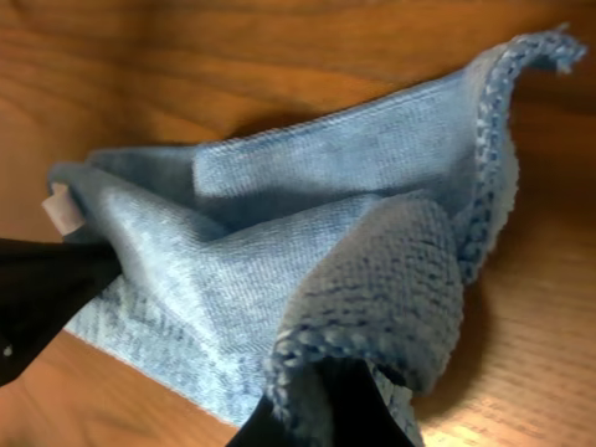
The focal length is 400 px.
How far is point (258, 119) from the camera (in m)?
0.16
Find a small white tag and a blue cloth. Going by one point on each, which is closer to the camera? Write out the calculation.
Small white tag: at (58, 205), depth ≈ 20.7 cm
Blue cloth: at (302, 235), depth ≈ 14.5 cm
Comparison: 14.5 < 20.7
Closer to the camera: blue cloth
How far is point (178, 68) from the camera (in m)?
0.18
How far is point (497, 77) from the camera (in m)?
0.10
